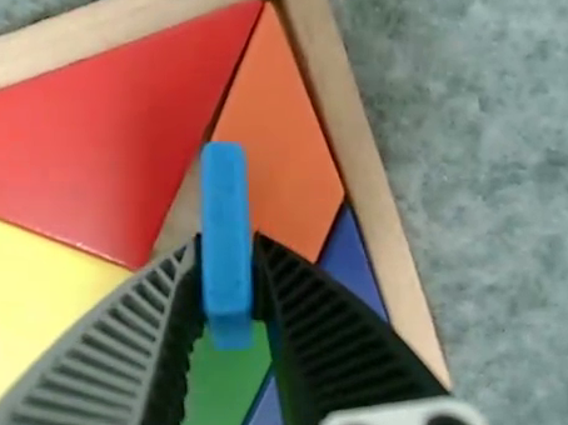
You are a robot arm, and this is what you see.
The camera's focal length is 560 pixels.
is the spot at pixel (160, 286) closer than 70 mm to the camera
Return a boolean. False
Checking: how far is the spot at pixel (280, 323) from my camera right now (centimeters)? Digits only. 9.7
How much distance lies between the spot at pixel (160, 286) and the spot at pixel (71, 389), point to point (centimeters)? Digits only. 2.8
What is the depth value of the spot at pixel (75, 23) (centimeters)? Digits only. 12.1
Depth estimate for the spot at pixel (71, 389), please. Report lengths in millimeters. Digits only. 83
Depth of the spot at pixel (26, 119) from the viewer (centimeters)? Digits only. 12.3
